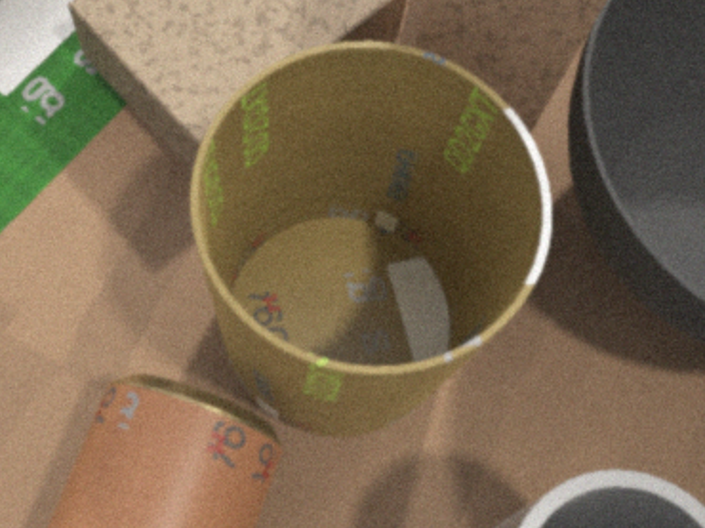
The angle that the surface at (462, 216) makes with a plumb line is 2°.
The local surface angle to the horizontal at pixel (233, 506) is 50°.
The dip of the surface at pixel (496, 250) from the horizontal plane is 88°.
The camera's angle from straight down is 22°.
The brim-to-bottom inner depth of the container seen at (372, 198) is 9.3 centimeters.
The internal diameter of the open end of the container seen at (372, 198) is 7.9 centimeters.
